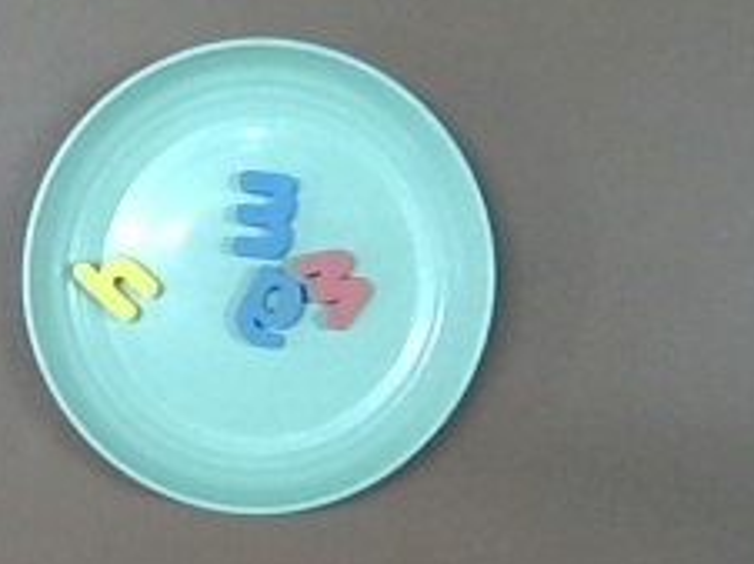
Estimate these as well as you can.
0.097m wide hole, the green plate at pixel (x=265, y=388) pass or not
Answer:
no
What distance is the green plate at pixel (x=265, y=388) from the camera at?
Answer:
about 0.570m
